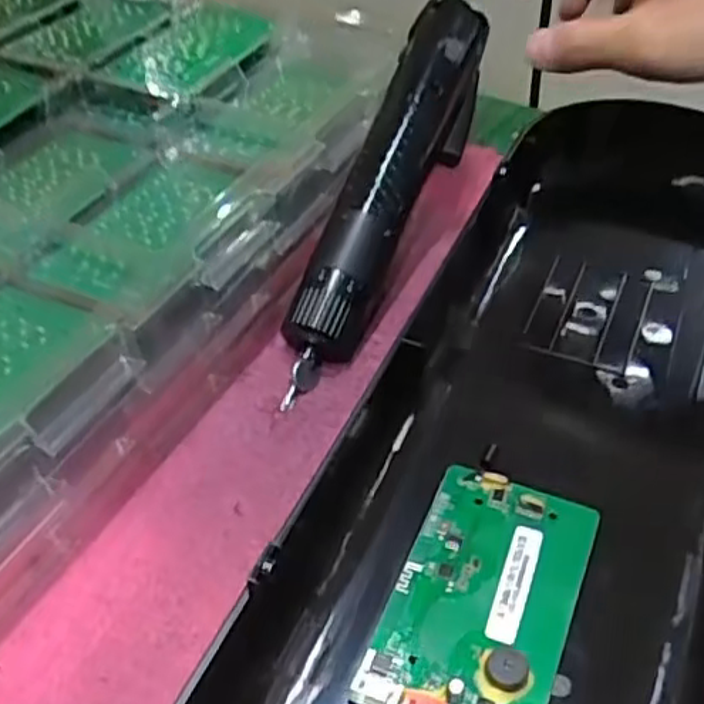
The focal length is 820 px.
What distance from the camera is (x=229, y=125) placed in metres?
0.44

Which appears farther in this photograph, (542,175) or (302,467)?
(542,175)

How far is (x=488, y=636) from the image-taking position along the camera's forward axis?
0.27 m

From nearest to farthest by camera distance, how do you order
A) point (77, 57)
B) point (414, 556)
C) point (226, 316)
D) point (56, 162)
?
1. point (414, 556)
2. point (226, 316)
3. point (56, 162)
4. point (77, 57)

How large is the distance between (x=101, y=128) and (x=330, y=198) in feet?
0.44

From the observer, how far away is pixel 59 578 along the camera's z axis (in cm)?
29.1

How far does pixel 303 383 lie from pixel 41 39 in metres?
0.28

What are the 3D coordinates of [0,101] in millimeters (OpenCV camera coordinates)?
(-180, -125, 441)

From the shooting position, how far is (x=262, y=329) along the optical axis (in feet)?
1.27

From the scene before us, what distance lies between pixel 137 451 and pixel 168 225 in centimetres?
11.3

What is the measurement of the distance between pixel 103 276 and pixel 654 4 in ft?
0.82

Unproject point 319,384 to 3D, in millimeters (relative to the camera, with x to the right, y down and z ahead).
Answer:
(-15, 15, 367)

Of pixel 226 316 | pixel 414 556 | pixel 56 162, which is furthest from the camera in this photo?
pixel 56 162

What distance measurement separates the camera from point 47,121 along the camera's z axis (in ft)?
1.49

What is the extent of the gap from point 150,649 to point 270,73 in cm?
34.1

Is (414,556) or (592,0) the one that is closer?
(414,556)

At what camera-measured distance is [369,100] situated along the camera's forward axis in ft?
1.42

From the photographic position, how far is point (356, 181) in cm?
60.6

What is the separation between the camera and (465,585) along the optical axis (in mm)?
282

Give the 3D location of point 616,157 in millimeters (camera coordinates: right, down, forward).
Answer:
(142, -103, 460)

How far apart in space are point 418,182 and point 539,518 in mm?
182

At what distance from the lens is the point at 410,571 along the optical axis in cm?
28.5
